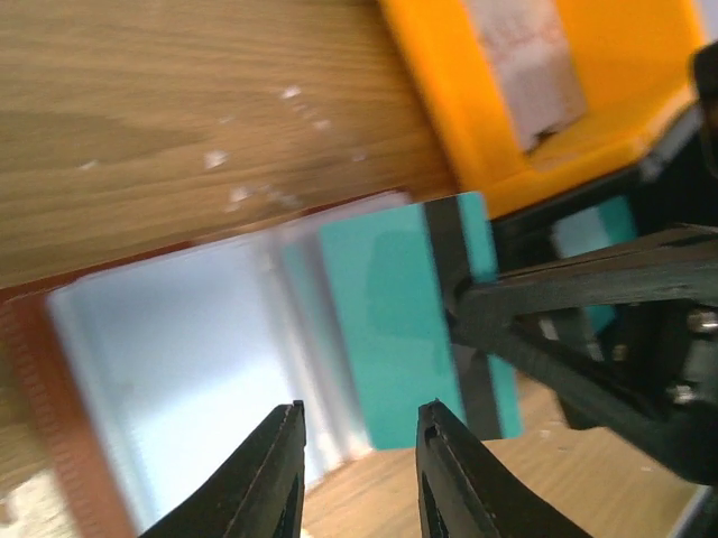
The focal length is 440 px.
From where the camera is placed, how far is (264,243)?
0.157m

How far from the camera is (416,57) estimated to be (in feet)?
0.632

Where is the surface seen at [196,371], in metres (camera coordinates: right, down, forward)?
(-0.051, 0.031, 0.140)

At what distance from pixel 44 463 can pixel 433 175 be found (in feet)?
0.635

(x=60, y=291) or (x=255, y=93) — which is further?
(x=255, y=93)

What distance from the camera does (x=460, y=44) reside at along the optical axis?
182 mm

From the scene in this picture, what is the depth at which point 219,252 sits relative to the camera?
14.9 centimetres

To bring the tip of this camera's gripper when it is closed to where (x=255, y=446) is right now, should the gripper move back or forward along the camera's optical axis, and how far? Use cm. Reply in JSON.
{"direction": "back", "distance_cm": 2.2}

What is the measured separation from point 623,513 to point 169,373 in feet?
1.049

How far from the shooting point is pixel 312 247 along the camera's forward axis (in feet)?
0.544

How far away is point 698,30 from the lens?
24.9 centimetres

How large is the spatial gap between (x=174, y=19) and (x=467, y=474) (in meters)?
0.174

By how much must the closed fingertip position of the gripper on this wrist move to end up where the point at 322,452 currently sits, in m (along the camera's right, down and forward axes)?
(-0.014, 0.033, 0.070)

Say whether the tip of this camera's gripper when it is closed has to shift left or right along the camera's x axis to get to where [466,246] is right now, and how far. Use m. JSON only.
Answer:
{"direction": "right", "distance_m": 0.034}

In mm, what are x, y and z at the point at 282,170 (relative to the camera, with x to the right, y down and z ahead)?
(-30, -41, 177)

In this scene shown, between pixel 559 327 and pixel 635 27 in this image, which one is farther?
pixel 635 27

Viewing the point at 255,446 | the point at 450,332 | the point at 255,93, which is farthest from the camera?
the point at 255,93

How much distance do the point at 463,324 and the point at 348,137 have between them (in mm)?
103

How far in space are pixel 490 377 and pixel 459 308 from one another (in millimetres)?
28

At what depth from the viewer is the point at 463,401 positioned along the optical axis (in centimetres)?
15.1

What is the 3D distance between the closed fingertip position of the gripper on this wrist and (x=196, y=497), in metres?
0.043

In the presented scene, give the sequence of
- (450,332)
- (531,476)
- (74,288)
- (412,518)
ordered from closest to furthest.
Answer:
(74,288)
(450,332)
(412,518)
(531,476)

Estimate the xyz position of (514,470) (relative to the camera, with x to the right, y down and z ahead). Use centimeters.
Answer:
(8.6, 10.7, 23.9)

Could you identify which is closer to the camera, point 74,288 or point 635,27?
point 74,288

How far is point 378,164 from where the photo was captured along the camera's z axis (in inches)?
8.07

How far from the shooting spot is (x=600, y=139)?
0.200m

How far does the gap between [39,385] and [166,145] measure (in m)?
0.085
